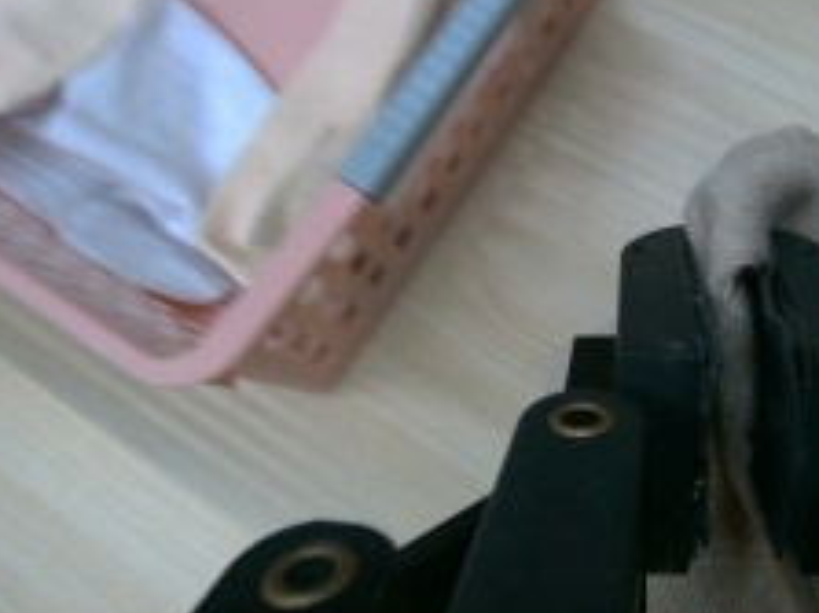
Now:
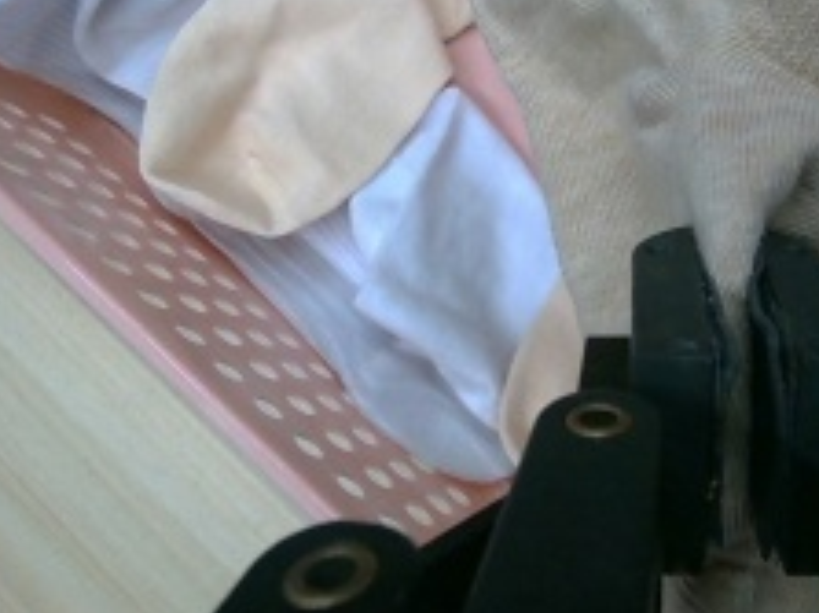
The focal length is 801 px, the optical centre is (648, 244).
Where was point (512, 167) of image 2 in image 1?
[216, 42]
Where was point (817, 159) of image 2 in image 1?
moved
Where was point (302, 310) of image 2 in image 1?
[30, 191]
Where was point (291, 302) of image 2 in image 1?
[20, 187]
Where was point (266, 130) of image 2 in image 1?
out of view
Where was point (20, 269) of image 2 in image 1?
out of view
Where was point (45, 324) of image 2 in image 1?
out of view
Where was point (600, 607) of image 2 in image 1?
on the gripper
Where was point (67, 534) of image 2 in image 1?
out of view
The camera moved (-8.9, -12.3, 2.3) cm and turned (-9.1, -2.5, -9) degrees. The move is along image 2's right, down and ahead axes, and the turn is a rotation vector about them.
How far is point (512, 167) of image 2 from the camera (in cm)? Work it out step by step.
Same point in image 1: (216, 42)
Lens distortion: small
Corrected for the turn = (216, 42) rotated by (9.1, 2.5, 9) degrees = (283, -160)
Shift in y = -160 - 167 = -327 px
Pixels from centre = -160 - 244 = -404 px
Depth = (focal length * move down - pixels from centre * move ahead) / shift = (801 * (-12.3) - (-404) * 2.3) / (-327) = (-9852.3 - (-929.2)) / (-327) = -8923.1 / (-327) = 27.3 cm
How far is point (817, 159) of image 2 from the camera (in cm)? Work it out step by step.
Same point in image 1: it moved, so can't triangulate
Depth ≈ 11.4 cm
